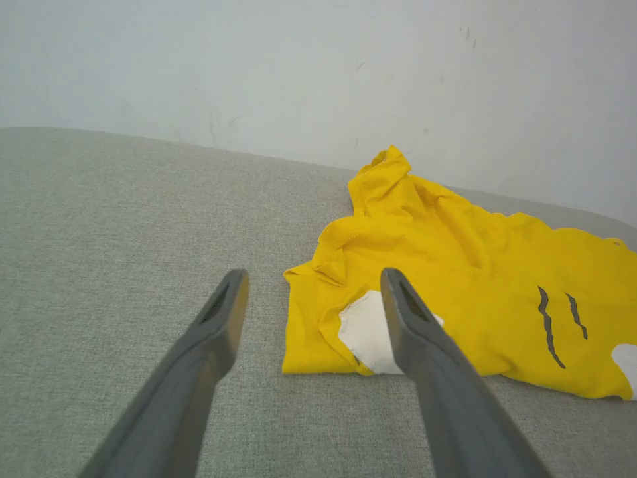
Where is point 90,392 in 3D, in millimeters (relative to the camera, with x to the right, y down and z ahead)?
(-118, 80, 171)

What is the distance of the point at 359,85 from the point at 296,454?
21.52 inches

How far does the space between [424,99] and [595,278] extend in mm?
400

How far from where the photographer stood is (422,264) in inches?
10.30

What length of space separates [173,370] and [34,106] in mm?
706

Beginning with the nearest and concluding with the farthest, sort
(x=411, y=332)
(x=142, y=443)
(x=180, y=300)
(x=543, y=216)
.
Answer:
(x=142, y=443) < (x=411, y=332) < (x=180, y=300) < (x=543, y=216)

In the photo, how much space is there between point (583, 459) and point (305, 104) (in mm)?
564

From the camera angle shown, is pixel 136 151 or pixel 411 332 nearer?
pixel 411 332

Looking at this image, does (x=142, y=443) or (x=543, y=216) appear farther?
(x=543, y=216)

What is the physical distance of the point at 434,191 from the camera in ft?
1.191

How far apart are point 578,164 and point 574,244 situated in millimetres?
445

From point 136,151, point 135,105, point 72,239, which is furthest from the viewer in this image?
point 135,105

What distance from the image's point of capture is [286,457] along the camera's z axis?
0.551 ft

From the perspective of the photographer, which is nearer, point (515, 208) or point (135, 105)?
point (515, 208)

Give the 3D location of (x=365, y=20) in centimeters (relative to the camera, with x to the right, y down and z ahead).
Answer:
(7.3, -34.3, 49.9)

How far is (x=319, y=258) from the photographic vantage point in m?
0.246

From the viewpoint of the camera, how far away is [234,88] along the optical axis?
55.0 cm

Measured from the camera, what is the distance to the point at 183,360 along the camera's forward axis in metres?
0.071

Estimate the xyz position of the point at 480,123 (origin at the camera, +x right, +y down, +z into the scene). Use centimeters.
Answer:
(30.9, -22.2, 61.3)

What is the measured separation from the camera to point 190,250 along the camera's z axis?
257 millimetres

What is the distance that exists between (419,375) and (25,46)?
71.7cm

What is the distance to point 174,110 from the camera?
1.854ft

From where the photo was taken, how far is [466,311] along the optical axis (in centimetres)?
22.9
